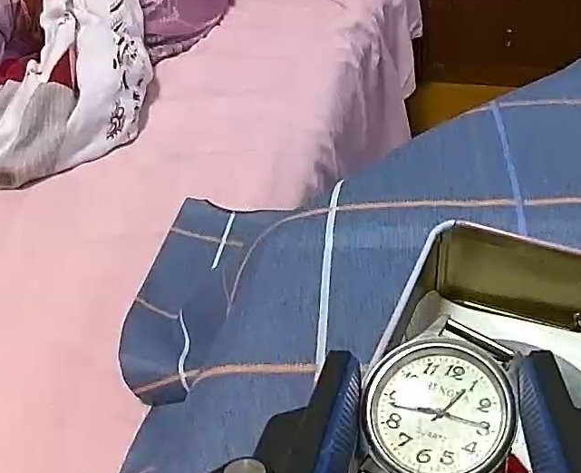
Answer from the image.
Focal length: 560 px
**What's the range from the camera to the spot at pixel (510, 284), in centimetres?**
Approximately 20.6 centimetres.

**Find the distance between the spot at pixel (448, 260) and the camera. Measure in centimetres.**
Approximately 20.9 centimetres.

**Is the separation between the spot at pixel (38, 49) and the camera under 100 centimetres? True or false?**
True.

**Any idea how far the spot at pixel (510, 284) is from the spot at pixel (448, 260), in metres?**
Approximately 0.027 metres.

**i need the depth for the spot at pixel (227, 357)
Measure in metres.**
Approximately 0.222 metres.

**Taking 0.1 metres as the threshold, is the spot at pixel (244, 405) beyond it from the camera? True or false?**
True.

